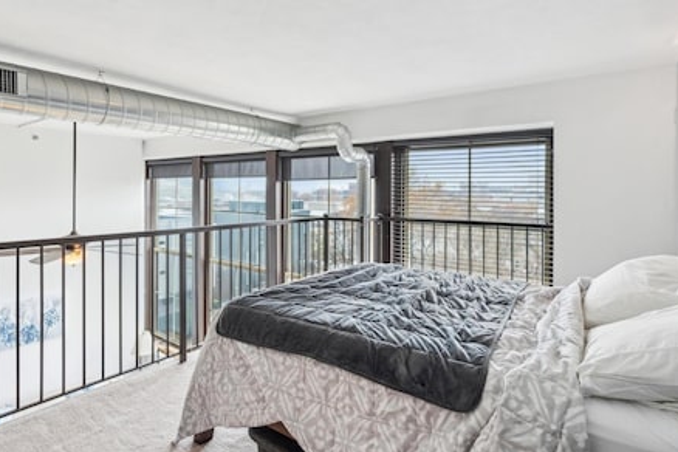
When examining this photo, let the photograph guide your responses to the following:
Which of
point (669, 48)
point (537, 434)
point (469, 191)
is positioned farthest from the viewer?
point (469, 191)

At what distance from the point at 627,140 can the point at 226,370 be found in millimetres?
3074

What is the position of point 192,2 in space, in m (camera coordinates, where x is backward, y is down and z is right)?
(-1.80, -1.03, -0.67)

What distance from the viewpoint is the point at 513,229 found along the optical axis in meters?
3.78

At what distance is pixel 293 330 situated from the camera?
1.71 meters

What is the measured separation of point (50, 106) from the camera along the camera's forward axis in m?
2.40

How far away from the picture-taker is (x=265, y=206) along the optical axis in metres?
5.23

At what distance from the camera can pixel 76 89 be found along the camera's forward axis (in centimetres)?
250

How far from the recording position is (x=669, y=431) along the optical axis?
1.19 metres

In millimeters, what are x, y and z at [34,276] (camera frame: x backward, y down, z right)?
(-4648, 580, -3550)

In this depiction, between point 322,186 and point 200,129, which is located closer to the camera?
point 200,129

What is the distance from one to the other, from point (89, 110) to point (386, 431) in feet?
8.43

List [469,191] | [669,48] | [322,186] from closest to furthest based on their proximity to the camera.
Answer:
[669,48] → [469,191] → [322,186]

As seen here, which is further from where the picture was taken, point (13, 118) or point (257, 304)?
point (13, 118)

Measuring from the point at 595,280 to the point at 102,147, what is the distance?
580cm

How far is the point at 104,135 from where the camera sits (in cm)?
553

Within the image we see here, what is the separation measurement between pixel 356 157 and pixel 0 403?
4562mm

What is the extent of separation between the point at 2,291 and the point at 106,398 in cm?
317

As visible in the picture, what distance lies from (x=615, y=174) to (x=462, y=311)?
200cm

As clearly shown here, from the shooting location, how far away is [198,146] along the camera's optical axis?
548 cm

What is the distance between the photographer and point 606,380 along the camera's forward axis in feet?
4.33

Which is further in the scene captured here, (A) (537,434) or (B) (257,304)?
(B) (257,304)

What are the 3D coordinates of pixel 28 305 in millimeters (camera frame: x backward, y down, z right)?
(-4591, 906, -3562)
